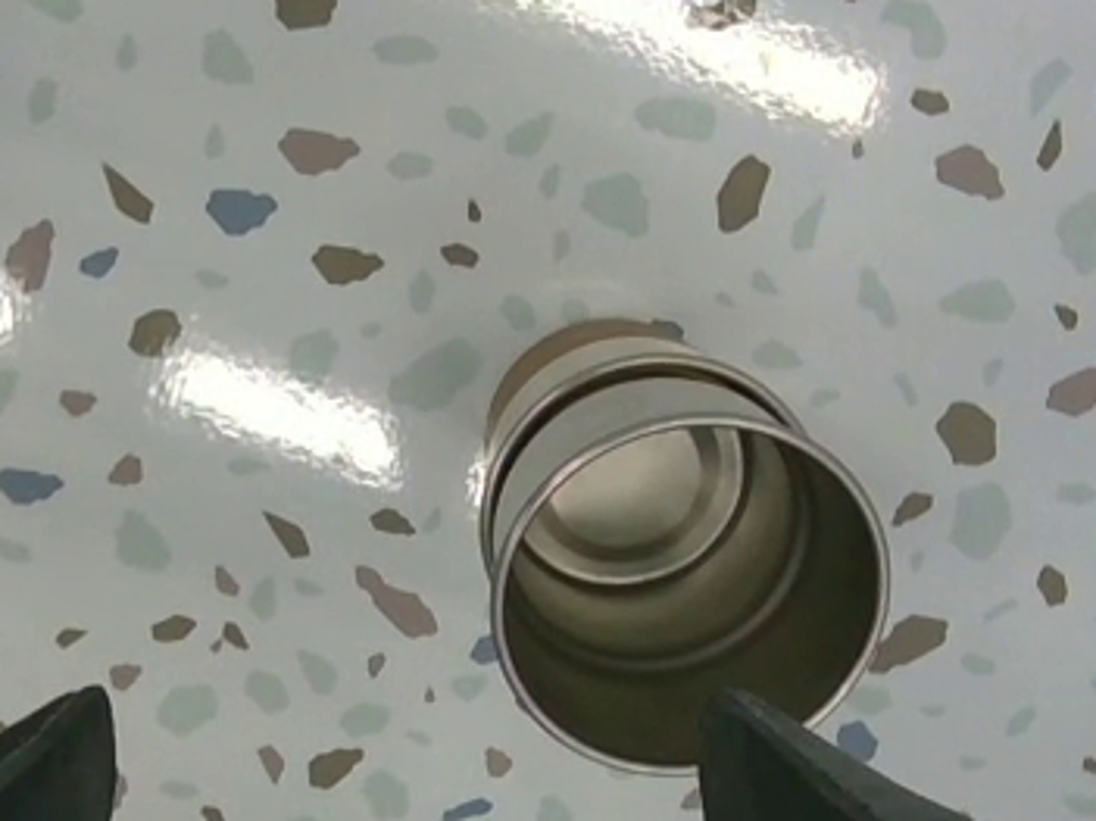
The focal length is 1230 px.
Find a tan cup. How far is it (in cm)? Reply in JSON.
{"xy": [679, 547], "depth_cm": 31.7}
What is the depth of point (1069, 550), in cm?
36.9
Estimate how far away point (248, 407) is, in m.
0.355
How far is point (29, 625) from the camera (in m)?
0.380
